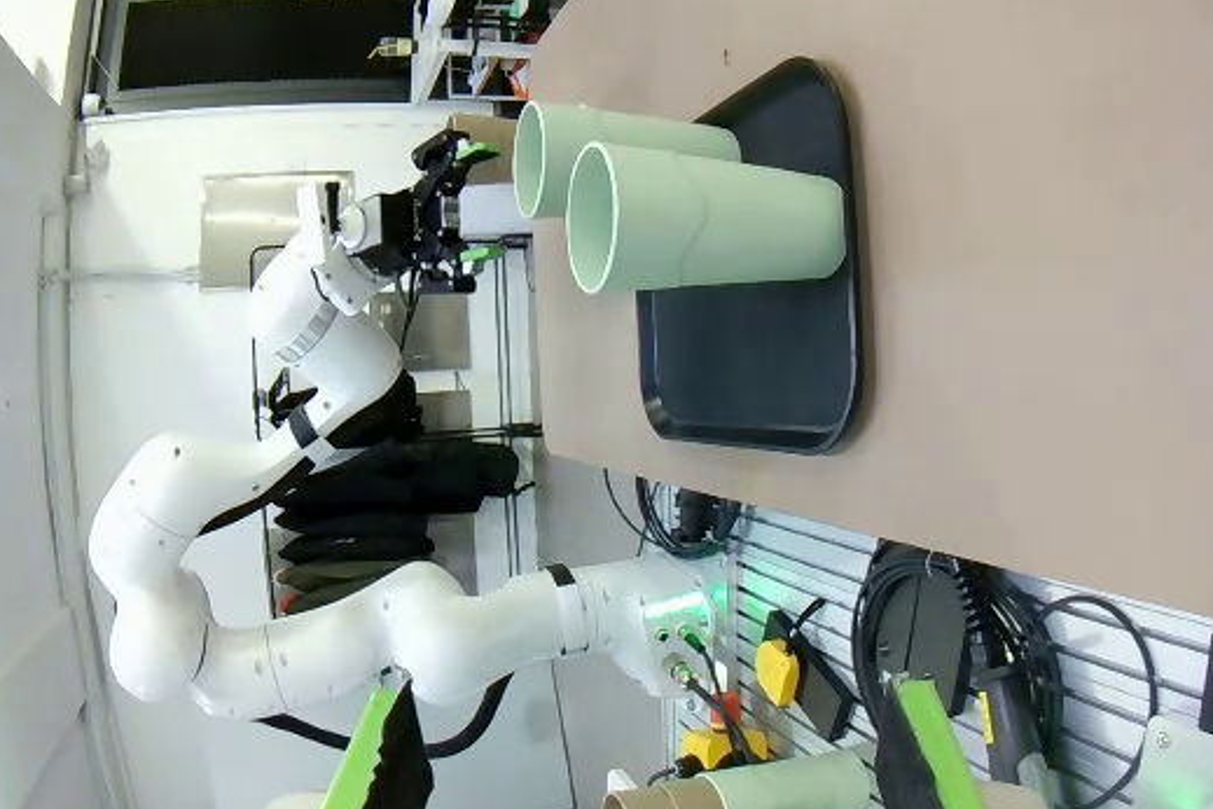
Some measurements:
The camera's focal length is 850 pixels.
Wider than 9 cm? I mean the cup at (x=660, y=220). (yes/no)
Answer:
no
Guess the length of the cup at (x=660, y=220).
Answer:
about 17.1 cm
